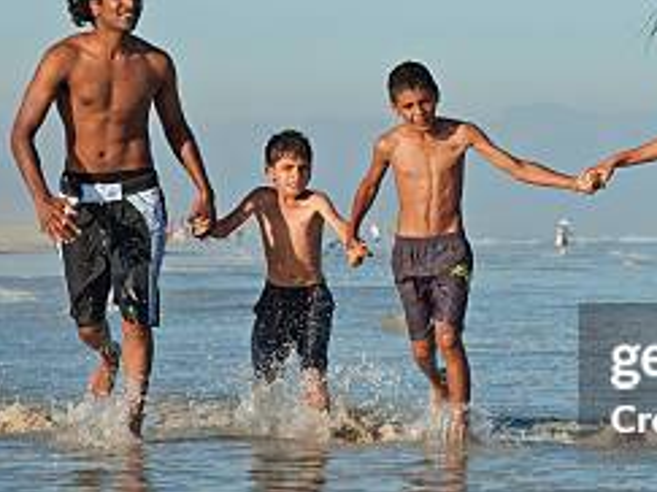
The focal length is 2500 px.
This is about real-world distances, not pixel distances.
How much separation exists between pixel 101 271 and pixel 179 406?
200cm

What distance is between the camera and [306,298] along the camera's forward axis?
1165 cm

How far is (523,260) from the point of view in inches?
1756

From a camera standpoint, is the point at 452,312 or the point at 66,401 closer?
the point at 452,312

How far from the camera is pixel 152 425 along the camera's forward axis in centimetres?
1146

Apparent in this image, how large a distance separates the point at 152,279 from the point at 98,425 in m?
0.66

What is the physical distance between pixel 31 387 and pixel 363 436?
3979 millimetres

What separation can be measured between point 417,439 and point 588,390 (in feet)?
11.8

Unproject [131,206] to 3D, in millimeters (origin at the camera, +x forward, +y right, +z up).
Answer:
(10682, -838, 167)

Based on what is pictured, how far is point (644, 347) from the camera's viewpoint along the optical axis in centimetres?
1708

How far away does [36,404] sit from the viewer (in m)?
13.0

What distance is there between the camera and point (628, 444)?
406 inches

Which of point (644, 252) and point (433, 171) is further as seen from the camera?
point (644, 252)

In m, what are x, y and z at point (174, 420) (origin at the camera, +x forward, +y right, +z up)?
(11.76, -0.72, -0.81)

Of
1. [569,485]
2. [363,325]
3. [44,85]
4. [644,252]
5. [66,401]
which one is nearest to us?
[569,485]

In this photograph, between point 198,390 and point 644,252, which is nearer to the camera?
point 198,390

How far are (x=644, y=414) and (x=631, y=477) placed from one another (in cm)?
276

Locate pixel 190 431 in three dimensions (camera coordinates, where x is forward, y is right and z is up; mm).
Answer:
(11160, -611, -821)

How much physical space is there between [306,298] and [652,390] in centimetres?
287

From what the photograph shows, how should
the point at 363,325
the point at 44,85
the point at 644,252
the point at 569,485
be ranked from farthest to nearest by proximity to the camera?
the point at 644,252 → the point at 363,325 → the point at 44,85 → the point at 569,485

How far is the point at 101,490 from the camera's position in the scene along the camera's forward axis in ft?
28.5

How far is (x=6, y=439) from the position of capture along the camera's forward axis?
35.2 ft

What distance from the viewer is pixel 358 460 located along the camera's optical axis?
9747 millimetres
